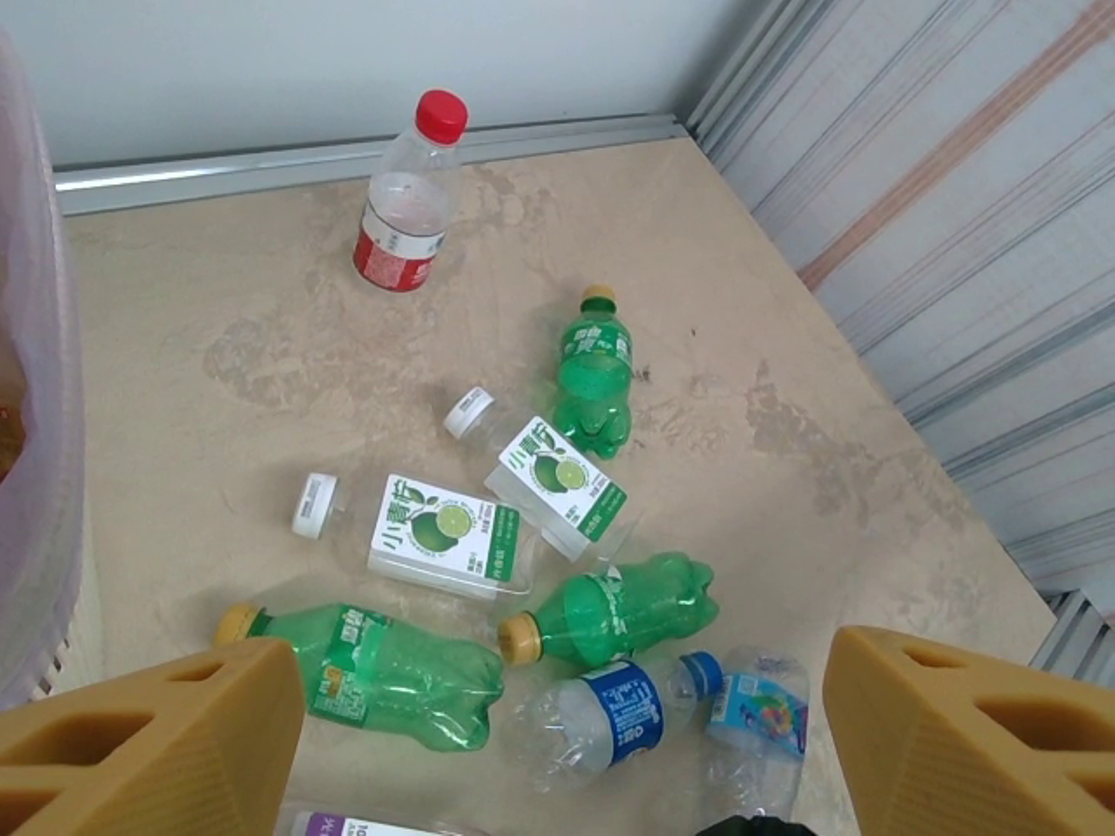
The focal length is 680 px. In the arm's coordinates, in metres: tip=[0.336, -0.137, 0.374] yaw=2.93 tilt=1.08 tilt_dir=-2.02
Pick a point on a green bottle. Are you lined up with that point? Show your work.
Green bottle: at (380, 674)
Going straight down, the gripper lands at: (291, 801)
Error right in the picture ≈ 0.030 m
Error up in the picture ≈ 0.059 m
Picture right, in the arm's axes = (cos(yaw), sin(yaw)) = (cos(2.93), sin(2.93)) = (-0.978, 0.210)
Picture up, in the arm's axes = (-sin(yaw), cos(yaw)) = (-0.210, -0.978)
Move = error right · picture right + error up · picture up = 0.030 · (-0.978, 0.210) + 0.059 · (-0.210, -0.978) = (-0.042, -0.051) m
Target = tip + move = (0.336, -0.137) + (-0.042, -0.051) = (0.294, -0.188) m
Distance to move = √((-0.042)² + (-0.051)²) = 0.066 m
Lined up (within 0.02 m)? 0.066 ≥ 0.02, so no
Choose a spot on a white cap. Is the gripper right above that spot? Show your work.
White cap: at (316, 504)
Going straight down, the gripper lands at: (291, 801)
Error right in the picture ≈ -0.020 m (measured in the arm's xy plane; from this camera angle, the point appears right of the landing spot)
Error up in the picture ≈ 0.155 m
Picture right, in the arm's axes = (cos(yaw), sin(yaw)) = (cos(2.93), sin(2.93)) = (-0.978, 0.210)
Picture up, in the arm's axes = (-sin(yaw), cos(yaw)) = (-0.210, -0.978)
Move = error right · picture right + error up · picture up = -0.020 · (-0.978, 0.210) + 0.155 · (-0.210, -0.978) = (-0.013, -0.156) m
Target = tip + move = (0.336, -0.137) + (-0.013, -0.156) = (0.323, -0.293) m
Distance to move = √((-0.013)² + (-0.156)²) = 0.157 m
Lined up (within 0.02 m)? 0.157 ≥ 0.02, so no
